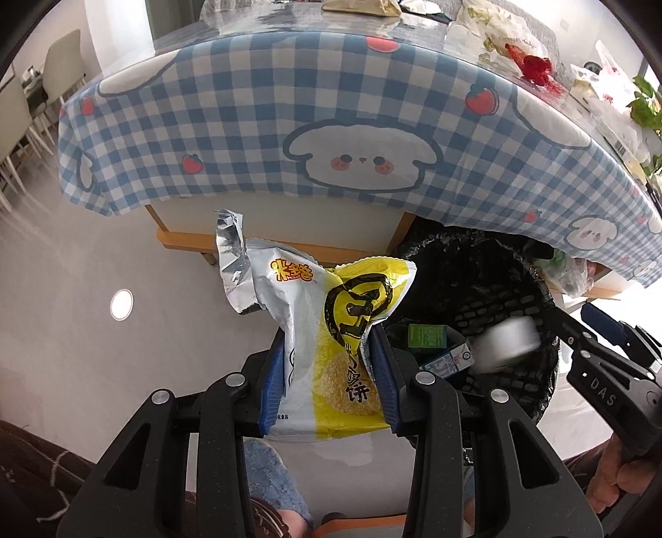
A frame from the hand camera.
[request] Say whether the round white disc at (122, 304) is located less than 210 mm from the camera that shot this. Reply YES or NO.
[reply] NO
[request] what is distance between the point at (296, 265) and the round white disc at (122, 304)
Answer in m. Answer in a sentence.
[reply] The segment joining the point at (296, 265) and the round white disc at (122, 304) has a length of 0.632 m.
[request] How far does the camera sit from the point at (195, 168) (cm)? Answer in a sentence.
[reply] The z-distance from the camera to the point at (195, 168) is 20.6 cm.
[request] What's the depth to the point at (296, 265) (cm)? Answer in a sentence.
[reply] The distance between the lens and the point at (296, 265) is 11.3 cm.
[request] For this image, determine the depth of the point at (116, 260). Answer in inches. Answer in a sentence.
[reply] The range from the camera to the point at (116, 260) is 20.9 in.
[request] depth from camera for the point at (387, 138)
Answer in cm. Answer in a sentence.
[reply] The distance from the camera to the point at (387, 138) is 17.0 cm.
